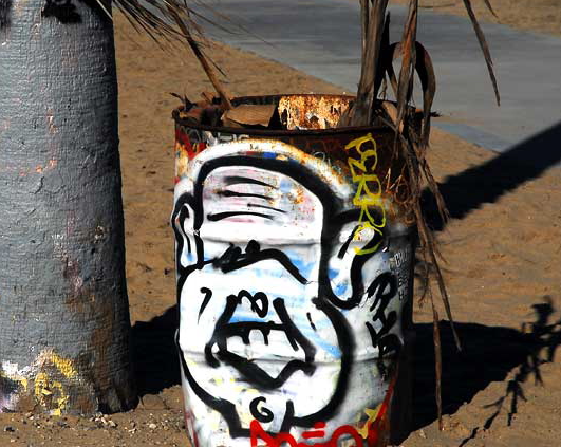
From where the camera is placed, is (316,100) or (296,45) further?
(296,45)

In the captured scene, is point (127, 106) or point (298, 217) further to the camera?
point (127, 106)

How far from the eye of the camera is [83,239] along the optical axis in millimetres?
7586

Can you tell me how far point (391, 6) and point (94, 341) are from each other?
21.3 m

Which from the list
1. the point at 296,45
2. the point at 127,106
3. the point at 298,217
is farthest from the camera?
the point at 296,45

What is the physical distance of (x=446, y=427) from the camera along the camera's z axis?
7.78m

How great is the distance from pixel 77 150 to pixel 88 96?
0.18m

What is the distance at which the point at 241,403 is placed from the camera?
703 centimetres

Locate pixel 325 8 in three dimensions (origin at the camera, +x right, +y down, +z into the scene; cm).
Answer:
(58, -276, 2963)

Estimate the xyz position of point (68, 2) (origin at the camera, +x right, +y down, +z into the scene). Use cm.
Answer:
(-68, -70, 732)

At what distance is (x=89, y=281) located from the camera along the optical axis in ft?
25.2

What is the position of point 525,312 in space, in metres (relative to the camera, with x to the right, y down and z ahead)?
(1.11, 0.40, 10.44)

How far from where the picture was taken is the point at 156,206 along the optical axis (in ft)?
43.8

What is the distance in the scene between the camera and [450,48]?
23612mm

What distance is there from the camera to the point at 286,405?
6949mm

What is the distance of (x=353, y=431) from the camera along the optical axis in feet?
23.2

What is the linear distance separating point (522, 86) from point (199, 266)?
13081 millimetres

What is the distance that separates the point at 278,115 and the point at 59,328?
101 centimetres

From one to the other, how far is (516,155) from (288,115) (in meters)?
7.98

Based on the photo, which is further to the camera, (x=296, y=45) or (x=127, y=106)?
(x=296, y=45)

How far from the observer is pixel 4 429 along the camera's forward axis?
24.5 ft

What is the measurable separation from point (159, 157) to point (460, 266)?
14.0 feet

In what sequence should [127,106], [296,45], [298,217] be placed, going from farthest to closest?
[296,45], [127,106], [298,217]
